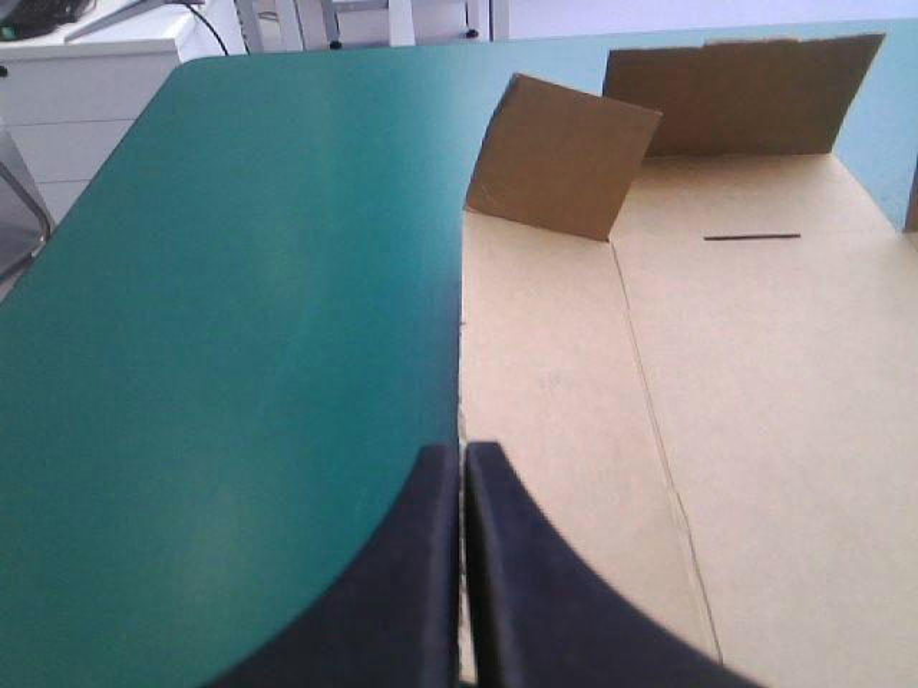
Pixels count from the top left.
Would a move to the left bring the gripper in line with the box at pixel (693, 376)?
No
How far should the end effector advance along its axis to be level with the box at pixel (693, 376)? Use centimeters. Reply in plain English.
Counting only the direction the gripper points, the box at pixel (693, 376) is ahead of the jaw tips by 23.1 cm.
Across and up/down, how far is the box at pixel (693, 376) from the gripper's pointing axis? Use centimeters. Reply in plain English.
In the gripper frame, pointing the fingers straight at the box at pixel (693, 376) calls for a shift of 12.5 cm right and 9.2 cm down.
